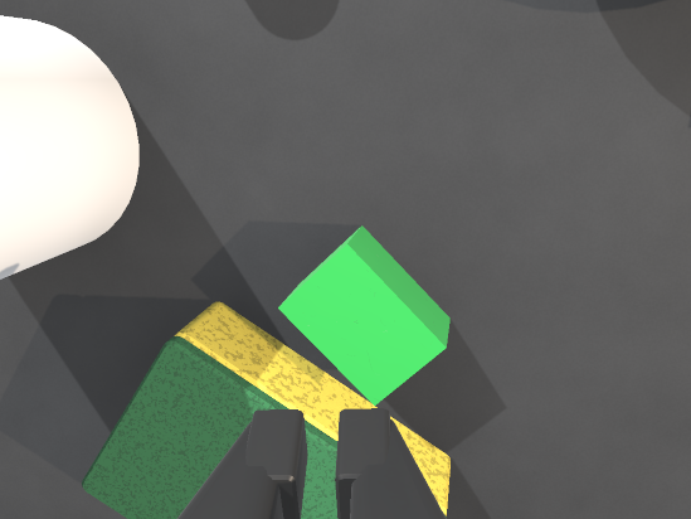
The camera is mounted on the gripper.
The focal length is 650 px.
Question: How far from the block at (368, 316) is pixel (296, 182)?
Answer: Approximately 0.055 m.

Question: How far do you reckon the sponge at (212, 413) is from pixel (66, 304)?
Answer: About 0.087 m apart.

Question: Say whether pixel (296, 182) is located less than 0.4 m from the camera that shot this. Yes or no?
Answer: Yes

